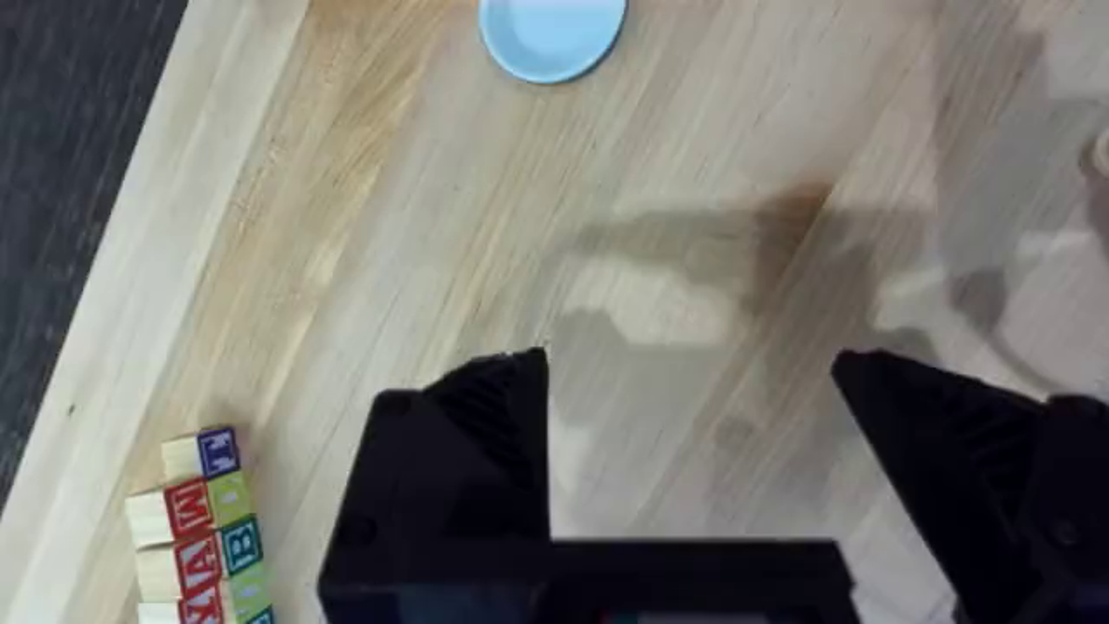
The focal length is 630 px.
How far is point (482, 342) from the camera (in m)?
0.36
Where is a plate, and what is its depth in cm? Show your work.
Pixel: (553, 32)
Edges: (484, 42), (614, 42)
Span in the image = 614 - 484 = 130 px
True span ≈ 7.1 cm
Distance from the camera = focal length × true span / span in the image = 630 × 7.1 / 130 = 34.4 cm
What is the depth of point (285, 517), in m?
0.41
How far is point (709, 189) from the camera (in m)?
0.32
